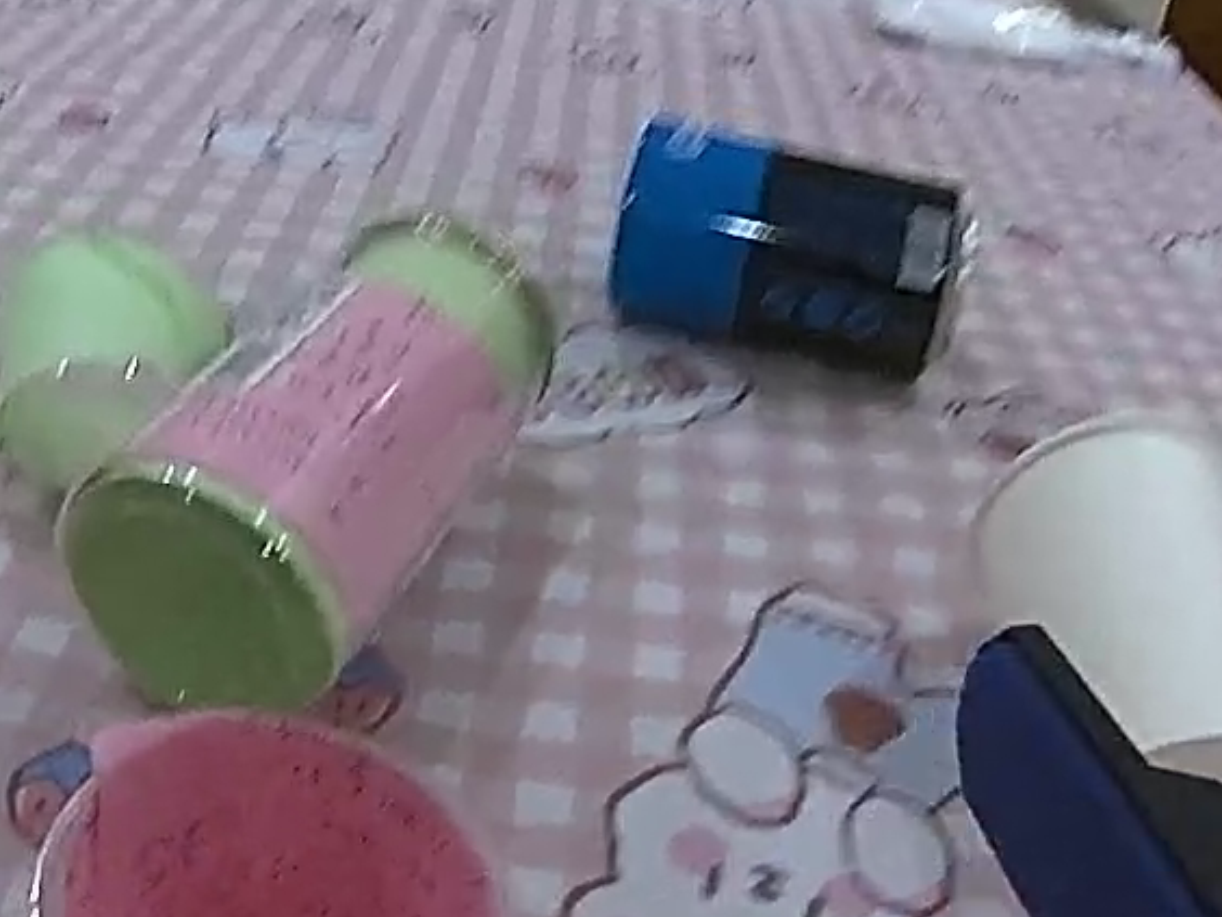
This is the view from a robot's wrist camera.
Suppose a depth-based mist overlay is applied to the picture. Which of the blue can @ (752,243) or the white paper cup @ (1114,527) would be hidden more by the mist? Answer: the blue can
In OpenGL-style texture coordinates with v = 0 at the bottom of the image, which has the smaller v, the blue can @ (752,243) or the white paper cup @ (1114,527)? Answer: the white paper cup
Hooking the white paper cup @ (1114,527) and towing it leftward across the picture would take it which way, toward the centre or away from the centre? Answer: toward the centre
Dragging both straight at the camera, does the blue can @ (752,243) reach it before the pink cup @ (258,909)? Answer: no
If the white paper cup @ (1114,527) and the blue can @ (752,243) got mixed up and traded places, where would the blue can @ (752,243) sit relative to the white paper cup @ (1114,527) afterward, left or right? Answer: right
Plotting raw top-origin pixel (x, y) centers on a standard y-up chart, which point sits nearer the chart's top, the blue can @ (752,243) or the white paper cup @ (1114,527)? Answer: the white paper cup
